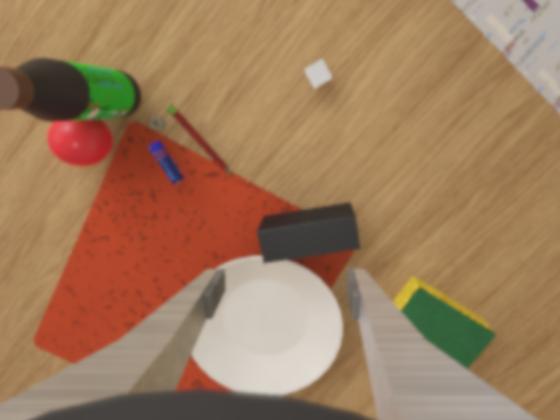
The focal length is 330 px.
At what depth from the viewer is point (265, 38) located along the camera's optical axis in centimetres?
33.7

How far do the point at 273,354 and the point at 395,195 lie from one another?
10.19 inches

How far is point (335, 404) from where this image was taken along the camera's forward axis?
47.9cm

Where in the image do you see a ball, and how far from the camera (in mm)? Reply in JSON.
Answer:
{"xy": [80, 141], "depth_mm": 339}

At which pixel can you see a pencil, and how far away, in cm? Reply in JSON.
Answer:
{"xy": [198, 138], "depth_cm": 37.0}

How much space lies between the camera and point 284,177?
1.259 ft

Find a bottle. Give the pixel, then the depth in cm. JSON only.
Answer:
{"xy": [59, 90], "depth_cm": 26.4}

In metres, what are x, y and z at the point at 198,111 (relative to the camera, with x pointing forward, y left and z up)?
(0.370, 0.089, 0.113)

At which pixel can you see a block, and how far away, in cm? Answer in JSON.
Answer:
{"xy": [309, 232], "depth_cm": 34.7}

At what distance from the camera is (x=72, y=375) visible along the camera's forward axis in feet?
0.256

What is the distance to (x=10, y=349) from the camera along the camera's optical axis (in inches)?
19.56

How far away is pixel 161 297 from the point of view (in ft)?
1.472

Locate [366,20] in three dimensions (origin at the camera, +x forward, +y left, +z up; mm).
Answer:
(320, -91, 202)

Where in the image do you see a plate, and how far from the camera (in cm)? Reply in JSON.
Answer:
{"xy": [270, 328], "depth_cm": 44.3}

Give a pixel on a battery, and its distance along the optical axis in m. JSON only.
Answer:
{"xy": [166, 162], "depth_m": 0.377}

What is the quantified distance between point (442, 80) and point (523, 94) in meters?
0.092

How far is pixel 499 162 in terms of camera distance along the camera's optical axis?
0.352m

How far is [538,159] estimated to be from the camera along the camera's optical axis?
1.136ft
